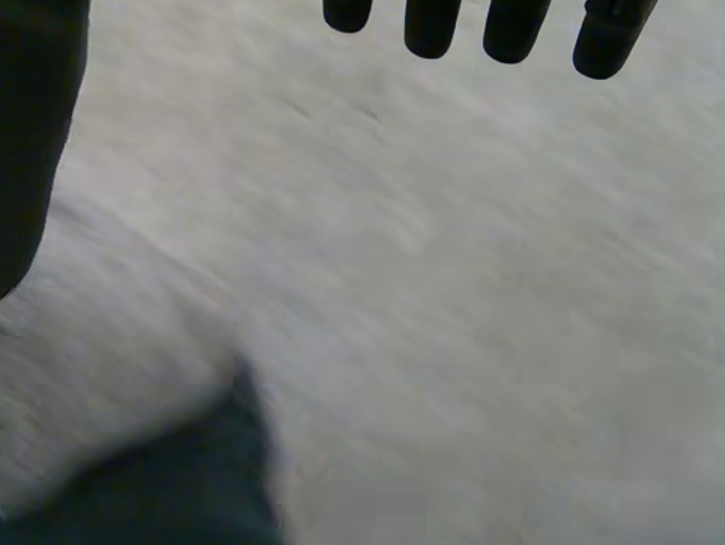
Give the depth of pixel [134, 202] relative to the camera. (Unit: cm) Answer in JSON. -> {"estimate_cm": 60.5}
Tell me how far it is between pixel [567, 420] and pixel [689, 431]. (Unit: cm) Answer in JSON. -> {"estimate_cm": 18.2}
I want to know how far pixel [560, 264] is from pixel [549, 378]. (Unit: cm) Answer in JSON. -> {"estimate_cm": 15.6}
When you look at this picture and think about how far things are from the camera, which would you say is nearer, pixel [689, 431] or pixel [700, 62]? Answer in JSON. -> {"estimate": "pixel [700, 62]"}
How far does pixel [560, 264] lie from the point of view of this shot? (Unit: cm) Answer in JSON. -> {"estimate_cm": 71.1}
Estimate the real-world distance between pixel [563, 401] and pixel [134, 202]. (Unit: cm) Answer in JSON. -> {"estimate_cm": 58.1}
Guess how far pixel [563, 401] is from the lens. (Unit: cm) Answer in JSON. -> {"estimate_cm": 78.7}
